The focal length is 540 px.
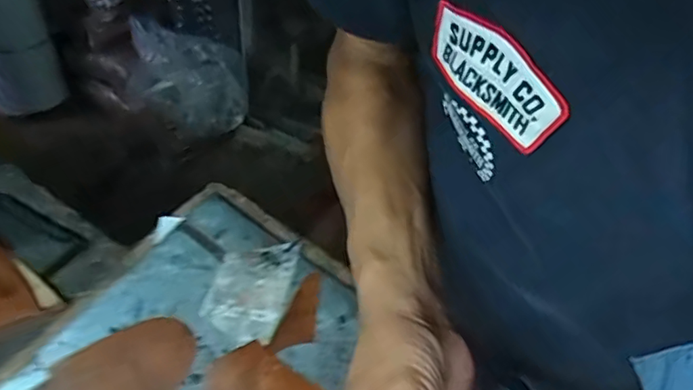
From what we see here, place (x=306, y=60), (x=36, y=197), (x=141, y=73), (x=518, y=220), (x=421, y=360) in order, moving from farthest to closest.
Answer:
(x=306, y=60)
(x=141, y=73)
(x=36, y=197)
(x=518, y=220)
(x=421, y=360)

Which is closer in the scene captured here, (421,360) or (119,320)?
(421,360)

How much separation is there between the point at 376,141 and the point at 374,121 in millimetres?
19

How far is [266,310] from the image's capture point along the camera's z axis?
20.23 inches

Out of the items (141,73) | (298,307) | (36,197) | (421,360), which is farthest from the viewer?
(141,73)

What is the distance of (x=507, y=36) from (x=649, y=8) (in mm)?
63

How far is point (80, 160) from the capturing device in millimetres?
1664

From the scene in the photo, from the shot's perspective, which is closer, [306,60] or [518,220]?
[518,220]

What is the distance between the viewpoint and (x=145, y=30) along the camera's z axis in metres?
1.664

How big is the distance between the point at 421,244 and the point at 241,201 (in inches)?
12.39

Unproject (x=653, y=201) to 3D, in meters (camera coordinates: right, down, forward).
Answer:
(0.130, 0.003, 0.222)

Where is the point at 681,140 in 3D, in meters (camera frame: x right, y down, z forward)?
(0.125, -0.020, 0.195)

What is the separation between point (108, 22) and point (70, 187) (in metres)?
0.556

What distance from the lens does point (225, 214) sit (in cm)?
57.3

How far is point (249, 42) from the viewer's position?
5.730 feet

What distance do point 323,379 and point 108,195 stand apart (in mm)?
1393

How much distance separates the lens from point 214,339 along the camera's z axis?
0.502 meters

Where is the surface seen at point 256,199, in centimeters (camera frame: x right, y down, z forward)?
(-30.4, 1.4, 183.8)

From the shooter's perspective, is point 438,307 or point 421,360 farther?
point 438,307

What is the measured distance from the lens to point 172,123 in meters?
1.723

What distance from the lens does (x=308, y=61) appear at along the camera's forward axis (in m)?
1.886

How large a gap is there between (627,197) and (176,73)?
1.649 metres

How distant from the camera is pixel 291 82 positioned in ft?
6.067
